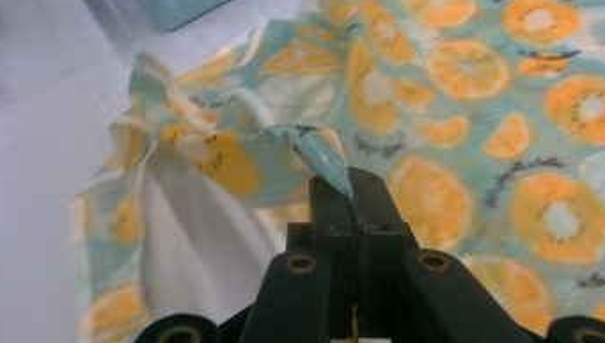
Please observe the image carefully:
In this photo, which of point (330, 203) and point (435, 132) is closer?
point (330, 203)

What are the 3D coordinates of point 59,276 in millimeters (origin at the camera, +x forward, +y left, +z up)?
(206, 130, -56)

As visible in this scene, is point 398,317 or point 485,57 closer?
point 398,317

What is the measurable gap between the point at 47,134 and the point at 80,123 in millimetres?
23

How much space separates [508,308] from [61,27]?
36.0 cm

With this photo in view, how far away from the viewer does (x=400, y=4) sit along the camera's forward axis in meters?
0.265

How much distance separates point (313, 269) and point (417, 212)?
13.5 cm

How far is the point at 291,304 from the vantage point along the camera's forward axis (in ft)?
0.198

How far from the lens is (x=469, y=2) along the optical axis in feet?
0.856

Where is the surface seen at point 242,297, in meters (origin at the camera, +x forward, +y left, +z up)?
(0.187, 0.029, -0.061)

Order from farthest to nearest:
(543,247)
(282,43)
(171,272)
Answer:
(282,43)
(171,272)
(543,247)

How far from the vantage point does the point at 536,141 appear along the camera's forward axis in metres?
0.204

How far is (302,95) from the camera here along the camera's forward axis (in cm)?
23.6

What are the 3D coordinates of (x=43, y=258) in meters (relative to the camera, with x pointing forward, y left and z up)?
(0.213, 0.143, -0.048)

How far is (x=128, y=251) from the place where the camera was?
0.206 metres

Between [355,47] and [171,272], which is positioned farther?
[355,47]

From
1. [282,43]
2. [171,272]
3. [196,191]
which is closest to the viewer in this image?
[171,272]

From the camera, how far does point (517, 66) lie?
0.231 m

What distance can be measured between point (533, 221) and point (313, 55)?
155 millimetres

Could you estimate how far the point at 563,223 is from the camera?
182 millimetres

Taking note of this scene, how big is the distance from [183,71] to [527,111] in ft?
0.716

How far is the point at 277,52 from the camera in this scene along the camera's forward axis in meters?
0.245

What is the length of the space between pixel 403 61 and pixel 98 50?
222mm
